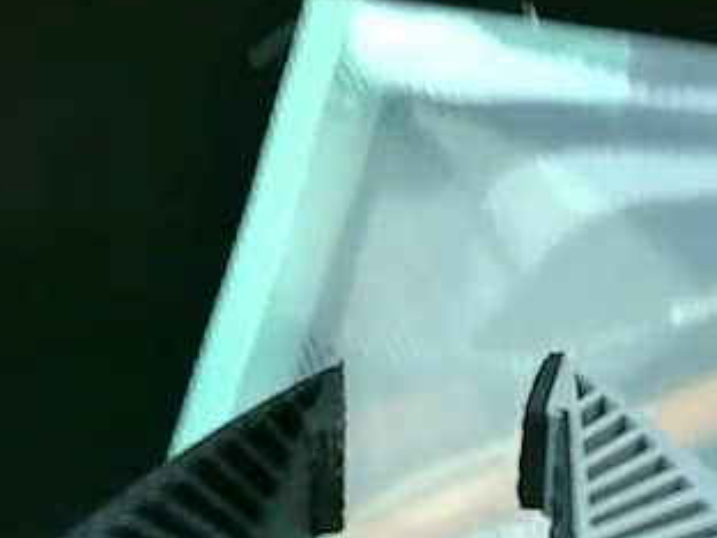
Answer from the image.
Report the depth value at the spot at pixel (42, 189). Tell me briefly.
I'd say 20.0cm.

What's the z-distance of the spot at pixel (251, 14) from the camera? Tell me briefly.
Somewhere near 19.9cm.

Work out how far the spot at pixel (481, 21) is from the camera's viewpoint. Tell me briefly.
19.6cm from the camera.

How far does the spot at pixel (403, 178) lie from the point of view of this shot? Tell me briefly.
Looks like 20.3cm.

Estimate depth: the spot at pixel (332, 152). Tell me briefly.
Approximately 20.0cm.

